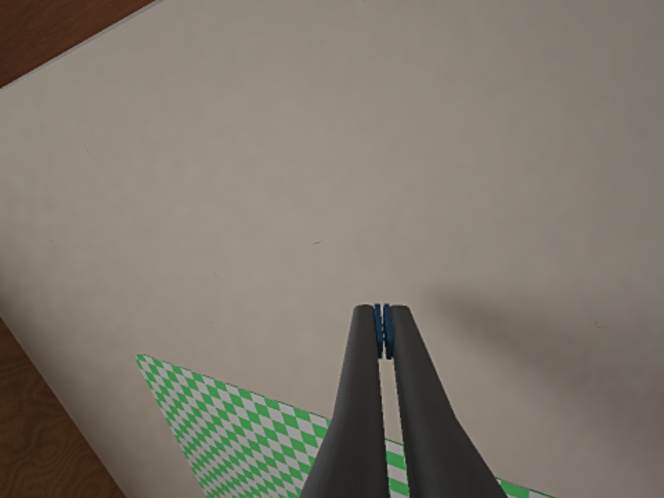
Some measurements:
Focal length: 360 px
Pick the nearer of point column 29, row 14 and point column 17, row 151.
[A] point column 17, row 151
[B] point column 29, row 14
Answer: [A] point column 17, row 151
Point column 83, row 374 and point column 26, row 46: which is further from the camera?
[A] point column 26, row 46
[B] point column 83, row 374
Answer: [A] point column 26, row 46
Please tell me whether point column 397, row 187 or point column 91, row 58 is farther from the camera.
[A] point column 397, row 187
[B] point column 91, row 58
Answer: [B] point column 91, row 58
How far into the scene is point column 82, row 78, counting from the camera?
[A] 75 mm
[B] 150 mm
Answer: [B] 150 mm
